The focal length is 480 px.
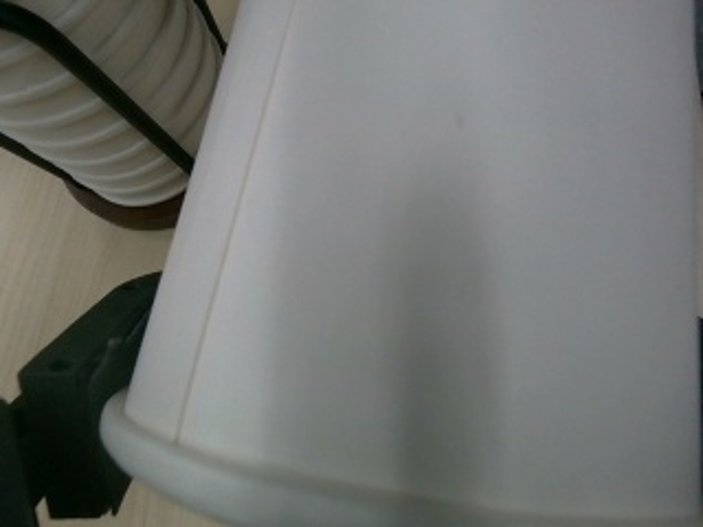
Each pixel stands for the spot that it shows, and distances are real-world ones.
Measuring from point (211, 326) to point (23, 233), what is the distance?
22.8 cm

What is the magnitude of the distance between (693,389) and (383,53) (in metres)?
0.06

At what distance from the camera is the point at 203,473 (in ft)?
0.17

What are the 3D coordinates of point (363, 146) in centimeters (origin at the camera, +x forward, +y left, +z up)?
(6.2, -0.1, 1.5)

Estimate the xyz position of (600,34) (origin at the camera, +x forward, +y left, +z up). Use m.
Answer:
(0.068, -0.035, 0.032)

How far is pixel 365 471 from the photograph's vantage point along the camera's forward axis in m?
0.05

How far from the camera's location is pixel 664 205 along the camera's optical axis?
0.07 metres

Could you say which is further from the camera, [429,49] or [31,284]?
[31,284]

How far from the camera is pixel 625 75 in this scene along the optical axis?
0.223 feet

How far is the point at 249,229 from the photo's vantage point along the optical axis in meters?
0.06

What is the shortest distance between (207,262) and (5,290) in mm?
218

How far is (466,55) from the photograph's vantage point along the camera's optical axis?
0.06 meters

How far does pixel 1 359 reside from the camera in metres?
0.21

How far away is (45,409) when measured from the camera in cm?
6.1

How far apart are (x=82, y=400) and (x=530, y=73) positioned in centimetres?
7.5

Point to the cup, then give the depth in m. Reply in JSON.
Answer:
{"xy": [433, 253], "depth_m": 0.058}

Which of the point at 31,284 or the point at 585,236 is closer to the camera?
the point at 585,236
